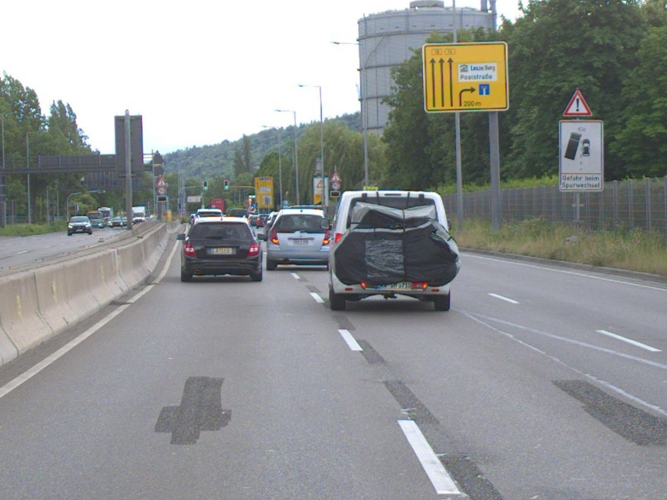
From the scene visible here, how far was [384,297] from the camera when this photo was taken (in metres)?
31.5

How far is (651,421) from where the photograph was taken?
15989 millimetres

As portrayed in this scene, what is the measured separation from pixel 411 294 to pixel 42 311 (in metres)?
8.02

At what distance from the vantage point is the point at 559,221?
7277 cm

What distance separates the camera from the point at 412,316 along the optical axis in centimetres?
3089

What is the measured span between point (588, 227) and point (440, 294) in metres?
33.6

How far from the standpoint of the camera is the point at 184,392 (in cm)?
1818

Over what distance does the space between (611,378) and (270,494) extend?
9091mm

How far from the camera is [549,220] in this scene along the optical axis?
7316 centimetres

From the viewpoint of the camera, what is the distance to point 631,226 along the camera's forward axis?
58.1 metres

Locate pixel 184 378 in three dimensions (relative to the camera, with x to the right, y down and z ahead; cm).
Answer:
(-138, 119, 1970)

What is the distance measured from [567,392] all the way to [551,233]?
53.4 m

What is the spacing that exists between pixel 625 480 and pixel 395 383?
7046 mm

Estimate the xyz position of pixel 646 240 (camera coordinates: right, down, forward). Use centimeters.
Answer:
(801, -25, 5430)

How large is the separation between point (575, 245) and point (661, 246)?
327 inches

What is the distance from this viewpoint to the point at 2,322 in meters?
20.9

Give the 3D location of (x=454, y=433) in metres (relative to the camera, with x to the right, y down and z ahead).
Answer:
(0.85, 1.29, 14.96)

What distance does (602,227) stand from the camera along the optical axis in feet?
210
